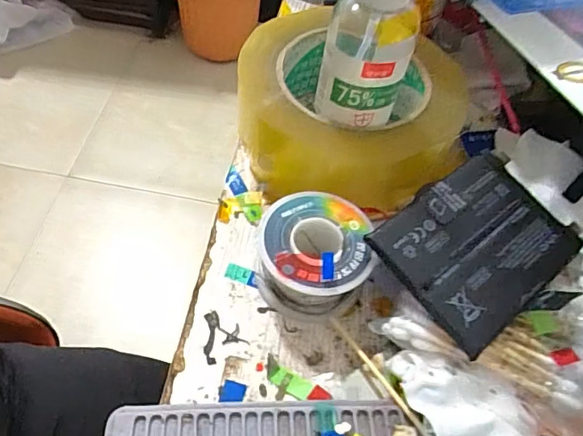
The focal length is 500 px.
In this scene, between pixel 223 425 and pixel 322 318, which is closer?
pixel 223 425

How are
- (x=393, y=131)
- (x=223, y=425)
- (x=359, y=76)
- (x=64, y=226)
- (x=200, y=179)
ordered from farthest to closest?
(x=200, y=179) > (x=64, y=226) > (x=393, y=131) > (x=359, y=76) > (x=223, y=425)

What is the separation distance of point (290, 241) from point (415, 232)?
56mm

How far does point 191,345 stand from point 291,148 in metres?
0.127

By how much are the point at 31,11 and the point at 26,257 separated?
72.2 cm

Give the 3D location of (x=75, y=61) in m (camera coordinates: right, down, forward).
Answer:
(-0.627, -0.453, 1.429)

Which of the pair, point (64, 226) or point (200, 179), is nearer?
point (64, 226)

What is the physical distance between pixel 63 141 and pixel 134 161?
0.631ft

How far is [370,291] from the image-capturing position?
0.255m

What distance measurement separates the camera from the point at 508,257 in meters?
0.233

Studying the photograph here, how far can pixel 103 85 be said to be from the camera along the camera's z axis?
4.558 feet

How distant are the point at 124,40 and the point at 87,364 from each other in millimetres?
1252

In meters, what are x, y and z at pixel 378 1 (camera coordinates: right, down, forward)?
(0.036, -0.090, 0.212)

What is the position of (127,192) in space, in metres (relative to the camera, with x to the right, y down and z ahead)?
(-0.389, -0.060, 1.176)

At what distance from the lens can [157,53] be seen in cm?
145.7

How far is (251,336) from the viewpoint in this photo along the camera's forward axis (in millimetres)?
232

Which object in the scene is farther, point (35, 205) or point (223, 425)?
point (35, 205)

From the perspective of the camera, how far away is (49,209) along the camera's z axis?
1118 mm

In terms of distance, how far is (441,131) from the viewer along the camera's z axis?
257 mm

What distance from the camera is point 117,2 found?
1454 millimetres

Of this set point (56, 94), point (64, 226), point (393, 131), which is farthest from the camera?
point (56, 94)

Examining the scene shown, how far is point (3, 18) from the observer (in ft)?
4.330

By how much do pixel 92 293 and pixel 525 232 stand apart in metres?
0.997
